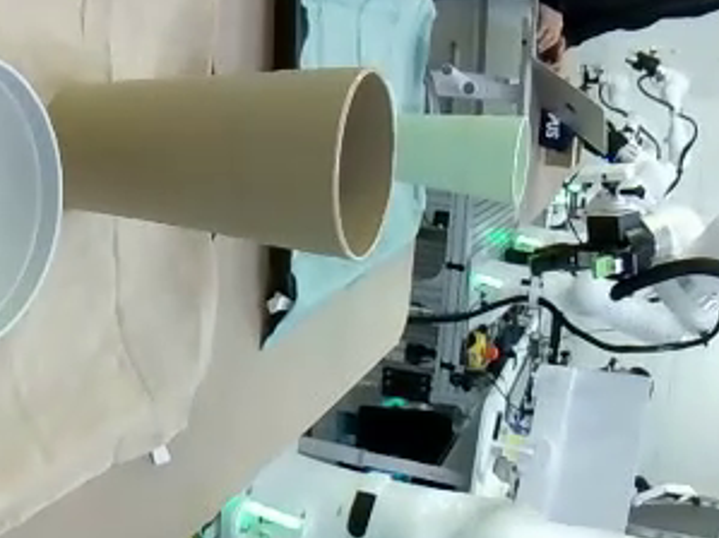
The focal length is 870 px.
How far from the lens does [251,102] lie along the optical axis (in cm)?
38.2

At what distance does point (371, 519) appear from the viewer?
3.462ft

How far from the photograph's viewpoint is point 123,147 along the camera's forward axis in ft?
1.314

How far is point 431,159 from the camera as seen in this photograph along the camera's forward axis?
0.820m

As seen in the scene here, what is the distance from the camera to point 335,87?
37.7cm
